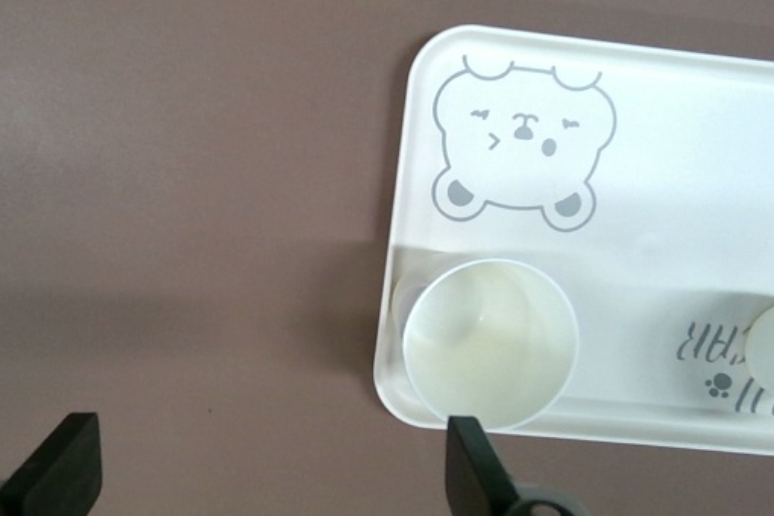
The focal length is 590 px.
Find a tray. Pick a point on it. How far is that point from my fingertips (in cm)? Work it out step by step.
Where the fingertips would meet: pixel (272, 447), depth ~ 16.4 cm
Tray: pixel (670, 144), depth ~ 32.7 cm
Ahead = object depth - fingertip depth = 32.7 - 16.4 = 16.3 cm
Right of the fingertips ~ 21.2 cm
Down from the fingertips ~ -10.7 cm
Total distance = sqrt(ahead**2 + right**2 + down**2) = sqrt(16.3**2 + 21.2**2 + (-10.7)**2) = 28.8 cm
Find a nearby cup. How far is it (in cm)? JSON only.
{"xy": [487, 343], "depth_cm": 32.6}
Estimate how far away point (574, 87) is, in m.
0.322
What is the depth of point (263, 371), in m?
0.335
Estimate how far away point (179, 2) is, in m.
0.313
